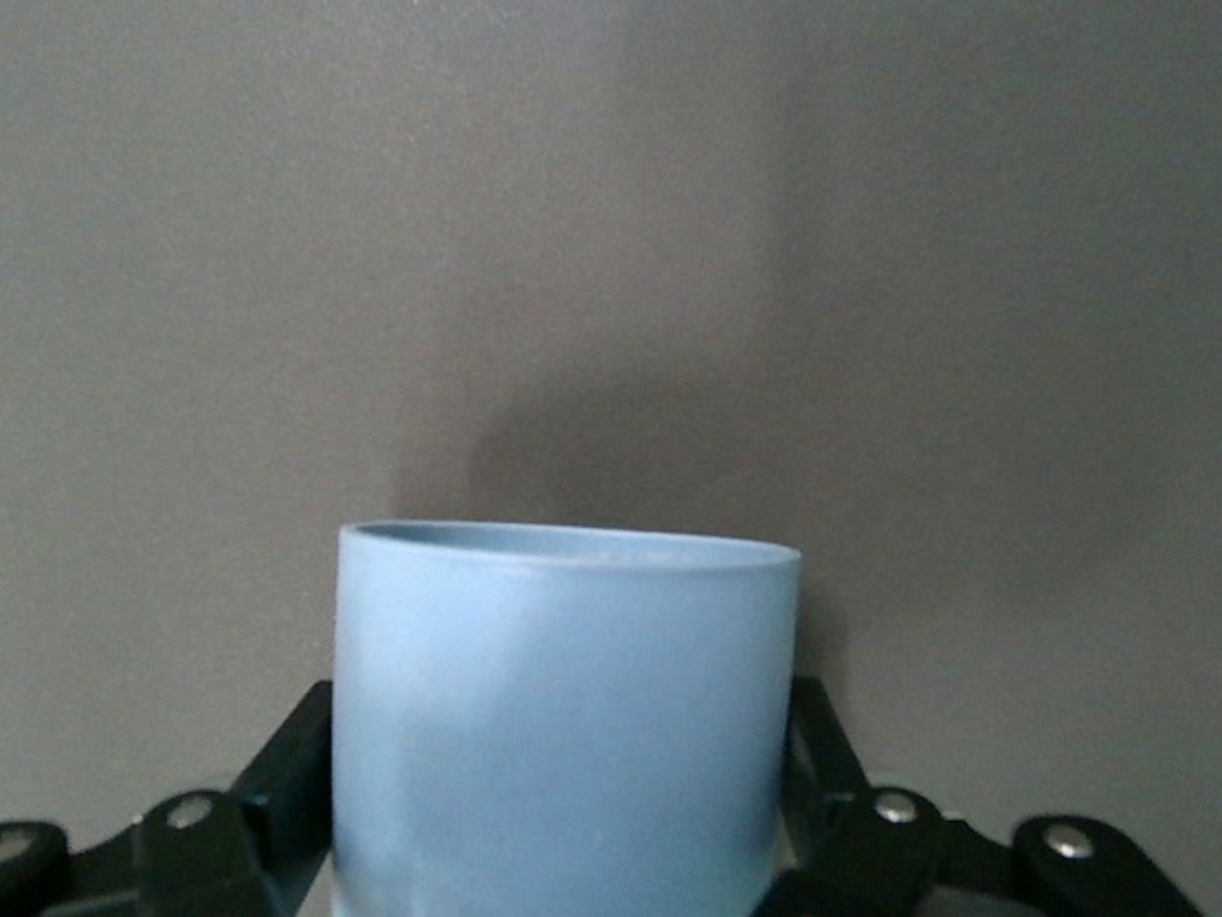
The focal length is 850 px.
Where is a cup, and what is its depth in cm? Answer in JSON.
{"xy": [559, 704], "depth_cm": 11.1}
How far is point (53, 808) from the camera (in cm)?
19.3
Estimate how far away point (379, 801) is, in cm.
11.8
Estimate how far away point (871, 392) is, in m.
0.184
